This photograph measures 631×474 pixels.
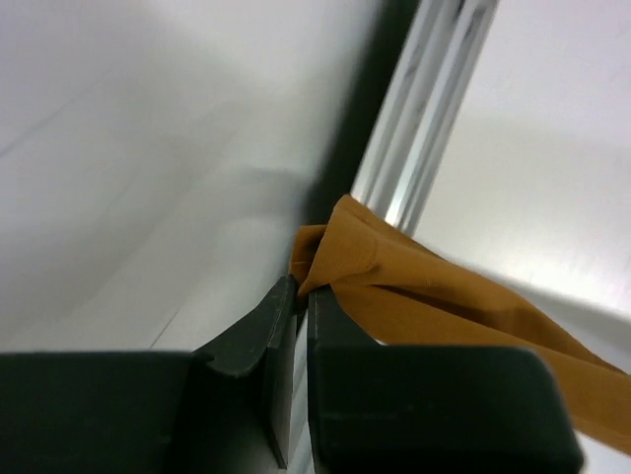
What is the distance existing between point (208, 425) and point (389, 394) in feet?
0.10

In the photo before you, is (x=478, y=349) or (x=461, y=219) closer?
(x=478, y=349)

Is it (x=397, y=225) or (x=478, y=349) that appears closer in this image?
(x=478, y=349)

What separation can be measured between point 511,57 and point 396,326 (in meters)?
0.26

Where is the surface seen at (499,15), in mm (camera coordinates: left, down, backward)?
(-144, -181, -303)

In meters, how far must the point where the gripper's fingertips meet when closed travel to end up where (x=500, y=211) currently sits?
0.23

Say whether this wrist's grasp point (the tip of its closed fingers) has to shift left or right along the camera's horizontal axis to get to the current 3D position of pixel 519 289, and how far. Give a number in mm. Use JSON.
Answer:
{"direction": "right", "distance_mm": 171}

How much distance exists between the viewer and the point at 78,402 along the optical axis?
31mm

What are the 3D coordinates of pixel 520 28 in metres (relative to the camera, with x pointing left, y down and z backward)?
(-0.159, -0.169, -0.301)

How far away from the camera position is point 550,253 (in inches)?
12.13

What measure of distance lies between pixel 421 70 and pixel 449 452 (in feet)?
1.18

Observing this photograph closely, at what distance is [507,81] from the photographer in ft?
1.00

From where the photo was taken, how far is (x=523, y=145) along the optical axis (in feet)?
1.00

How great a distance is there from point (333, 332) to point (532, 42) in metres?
0.32

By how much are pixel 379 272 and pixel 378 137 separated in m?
0.23

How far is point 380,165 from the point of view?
1.172 ft

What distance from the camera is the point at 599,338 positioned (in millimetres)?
306

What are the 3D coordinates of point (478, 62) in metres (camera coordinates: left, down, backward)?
(-0.130, -0.145, -0.308)

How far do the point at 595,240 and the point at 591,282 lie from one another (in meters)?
0.03

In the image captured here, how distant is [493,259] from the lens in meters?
0.32

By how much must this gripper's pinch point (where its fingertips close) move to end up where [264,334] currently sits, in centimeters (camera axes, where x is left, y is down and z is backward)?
(0.7, 0.5, 6.0)

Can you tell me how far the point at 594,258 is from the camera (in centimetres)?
30.2

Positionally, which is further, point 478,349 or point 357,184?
point 357,184

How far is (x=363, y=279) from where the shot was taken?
15.4cm

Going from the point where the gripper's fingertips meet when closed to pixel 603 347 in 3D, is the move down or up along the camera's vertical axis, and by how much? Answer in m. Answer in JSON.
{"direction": "down", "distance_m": 0.068}
